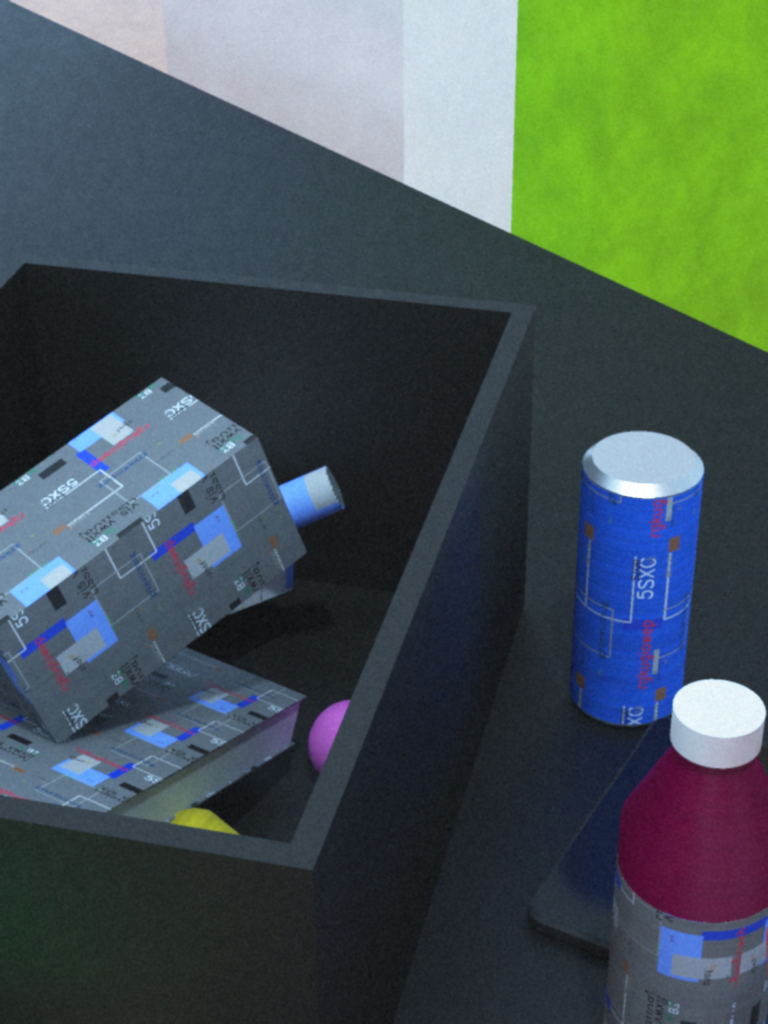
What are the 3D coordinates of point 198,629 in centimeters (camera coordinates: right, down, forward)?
(-7.3, 4.6, 72.6)

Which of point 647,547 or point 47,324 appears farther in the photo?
point 47,324

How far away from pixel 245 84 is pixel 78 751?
1.281 m

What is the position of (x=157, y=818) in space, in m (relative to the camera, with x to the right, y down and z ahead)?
(-0.087, 0.118, 0.709)

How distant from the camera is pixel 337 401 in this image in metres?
0.896

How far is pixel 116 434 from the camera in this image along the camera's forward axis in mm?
733

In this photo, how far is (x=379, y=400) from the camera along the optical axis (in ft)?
2.919

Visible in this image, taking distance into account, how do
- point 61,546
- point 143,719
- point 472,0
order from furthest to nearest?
point 472,0 > point 143,719 > point 61,546

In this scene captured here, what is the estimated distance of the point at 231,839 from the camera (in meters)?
0.555

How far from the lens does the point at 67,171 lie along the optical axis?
1432mm

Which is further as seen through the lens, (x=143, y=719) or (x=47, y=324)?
(x=47, y=324)

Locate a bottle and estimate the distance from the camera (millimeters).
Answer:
(695, 871), 609 millimeters

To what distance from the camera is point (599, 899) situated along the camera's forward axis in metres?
0.757

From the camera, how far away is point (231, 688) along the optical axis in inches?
31.41

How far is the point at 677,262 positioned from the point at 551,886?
4.393 feet

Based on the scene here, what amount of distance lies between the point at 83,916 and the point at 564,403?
0.608 m

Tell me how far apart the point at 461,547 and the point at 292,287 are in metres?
0.198

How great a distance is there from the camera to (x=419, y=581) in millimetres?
668
